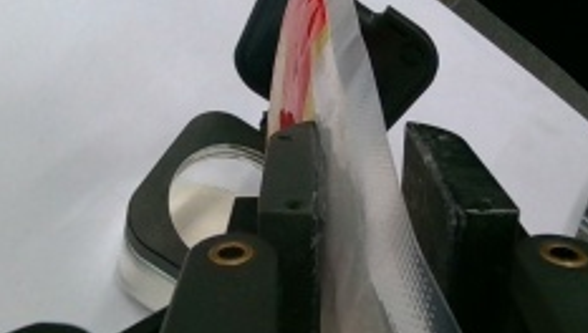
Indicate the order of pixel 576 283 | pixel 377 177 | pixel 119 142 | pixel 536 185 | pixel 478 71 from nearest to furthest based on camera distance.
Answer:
pixel 576 283, pixel 377 177, pixel 119 142, pixel 536 185, pixel 478 71

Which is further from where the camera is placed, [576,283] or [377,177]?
[377,177]

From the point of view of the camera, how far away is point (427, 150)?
98mm

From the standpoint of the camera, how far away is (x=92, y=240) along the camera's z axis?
28.4cm

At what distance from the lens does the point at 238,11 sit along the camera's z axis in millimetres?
383

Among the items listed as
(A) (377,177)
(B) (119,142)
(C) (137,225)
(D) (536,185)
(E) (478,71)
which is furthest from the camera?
(E) (478,71)

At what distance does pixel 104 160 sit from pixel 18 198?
47 millimetres

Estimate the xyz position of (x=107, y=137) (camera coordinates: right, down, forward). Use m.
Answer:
(-0.105, -0.016, 0.311)

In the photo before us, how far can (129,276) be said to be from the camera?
26.6cm

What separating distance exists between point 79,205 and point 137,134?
53mm

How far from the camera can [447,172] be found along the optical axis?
0.293 ft

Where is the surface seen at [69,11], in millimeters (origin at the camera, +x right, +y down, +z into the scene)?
(-138, -96, 339)

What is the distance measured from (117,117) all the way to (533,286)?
286 mm

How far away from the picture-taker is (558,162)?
0.421 meters

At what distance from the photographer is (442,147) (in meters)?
0.098

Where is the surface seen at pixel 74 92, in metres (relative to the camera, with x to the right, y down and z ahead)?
(-0.126, -0.043, 0.317)

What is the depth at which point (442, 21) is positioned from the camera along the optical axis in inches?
17.70

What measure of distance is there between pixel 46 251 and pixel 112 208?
3.8cm

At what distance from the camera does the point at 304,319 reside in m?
0.083

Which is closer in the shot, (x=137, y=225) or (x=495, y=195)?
(x=495, y=195)

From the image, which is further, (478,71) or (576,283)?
(478,71)

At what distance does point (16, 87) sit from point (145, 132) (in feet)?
0.240

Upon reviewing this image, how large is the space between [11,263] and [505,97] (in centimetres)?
36.3
